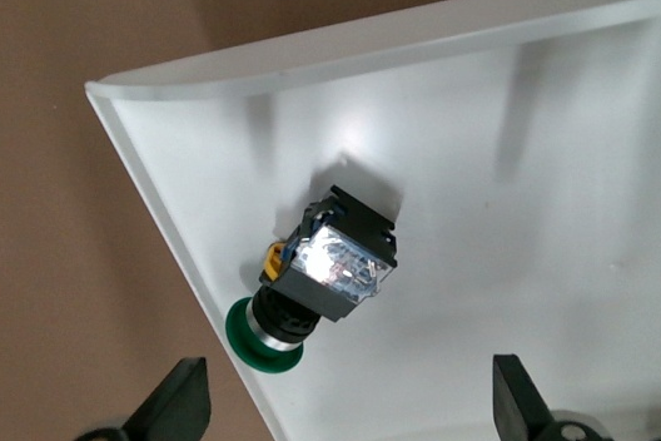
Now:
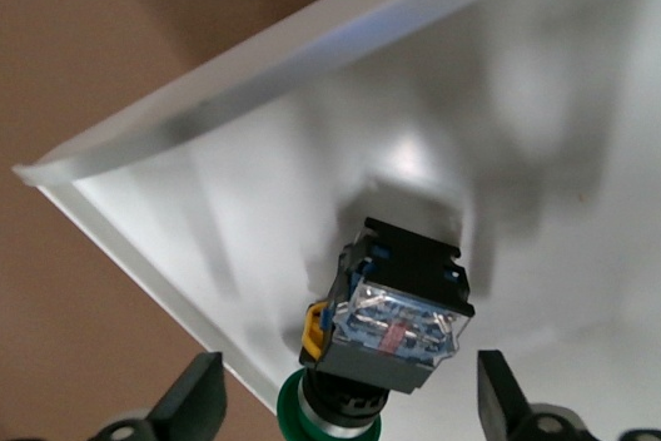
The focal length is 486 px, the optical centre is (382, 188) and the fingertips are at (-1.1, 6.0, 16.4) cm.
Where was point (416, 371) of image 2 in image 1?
[344, 303]
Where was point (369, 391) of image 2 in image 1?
[305, 314]
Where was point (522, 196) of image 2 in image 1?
[449, 195]
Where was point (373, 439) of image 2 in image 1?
[296, 358]
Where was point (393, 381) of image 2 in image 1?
[326, 308]
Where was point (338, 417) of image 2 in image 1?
[276, 330]
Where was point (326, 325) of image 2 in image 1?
[285, 256]
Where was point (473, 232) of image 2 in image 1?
[407, 213]
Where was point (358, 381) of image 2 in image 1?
[299, 303]
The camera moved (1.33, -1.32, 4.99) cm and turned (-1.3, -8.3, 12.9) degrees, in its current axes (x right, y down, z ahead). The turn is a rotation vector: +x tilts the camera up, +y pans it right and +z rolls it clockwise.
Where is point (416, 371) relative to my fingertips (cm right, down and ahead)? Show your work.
In image 1: (344, 303)
Lens distortion: small
Without the rotation = (344, 303) rotated by (1.3, 8.3, -12.9) degrees = (439, 289)
Disparity in y = 289 - 371 = -82 px
Pixels from centre = 289 - 188 = 101 px
Depth = (focal length · move down - pixels from centre · move ahead) / disparity = (486 · (-1.32) - 101 · 4.99) / (-82) = (-641.52 - 503.99) / (-82) = -1145.51 / (-82) = 14.0 cm
Right of the camera = (x - centre x) · depth / focal length = (416 - 382) · 14.0 / 486 = 1.0 cm
Down from the camera = (y - centre y) · depth / focal length = (371 - 188) · 14.0 / 486 = 5.3 cm
From the fingertips = (right, down, depth) - fingertips = (1.0, 5.3, 14.0) - (-1.1, 6.0, 16.4) = (2.1, -0.7, -2.4) cm
Between the fingers? maybe
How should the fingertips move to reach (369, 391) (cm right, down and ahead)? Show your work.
In image 1: (305, 314)
Lens distortion: small
Without the rotation = (305, 314) rotated by (1.3, 8.3, -12.9) degrees = (404, 307)
Disparity in y = 307 - 391 = -84 px
Pixels from centre = 307 - 188 = 119 px
Depth = (focal length · move down - pixels from centre · move ahead) / disparity = (486 · (-1.32) - 119 · 4.99) / (-84) = (-641.52 - 593.81) / (-84) = -1235.33 / (-84) = 14.7 cm
Right of the camera = (x - centre x) · depth / focal length = (369 - 382) · 14.7 / 486 = -0.4 cm
Down from the camera = (y - centre y) · depth / focal length = (391 - 188) · 14.7 / 486 = 6.1 cm
From the fingertips = (right, down, depth) - fingertips = (-0.4, 6.1, 14.7) - (-1.1, 6.0, 16.4) = (0.7, 0.1, -1.7) cm
Between the fingers? yes
